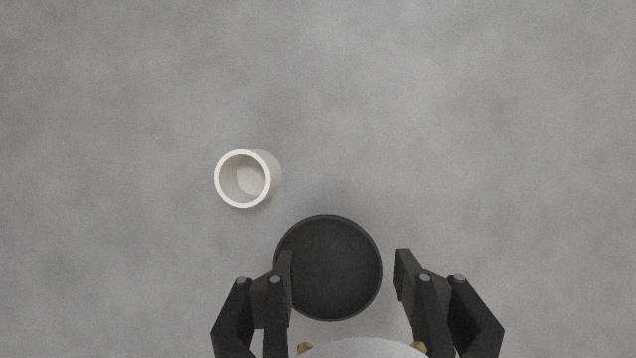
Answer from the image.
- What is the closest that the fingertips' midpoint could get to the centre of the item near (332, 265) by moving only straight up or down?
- 3 centimetres.
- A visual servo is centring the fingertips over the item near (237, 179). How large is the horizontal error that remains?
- 9 centimetres.
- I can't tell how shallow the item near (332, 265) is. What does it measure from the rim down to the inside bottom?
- 3 centimetres.
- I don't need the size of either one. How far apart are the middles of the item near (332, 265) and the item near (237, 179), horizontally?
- 9 centimetres.
